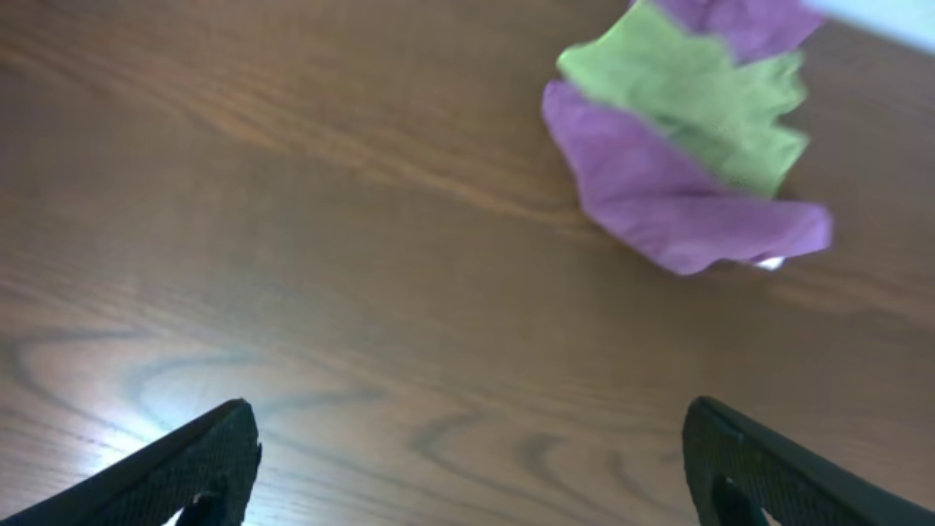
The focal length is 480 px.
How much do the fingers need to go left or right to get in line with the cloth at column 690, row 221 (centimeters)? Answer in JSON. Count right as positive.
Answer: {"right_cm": 19.3}
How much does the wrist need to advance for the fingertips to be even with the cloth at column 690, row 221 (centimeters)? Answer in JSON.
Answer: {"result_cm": 31.3}
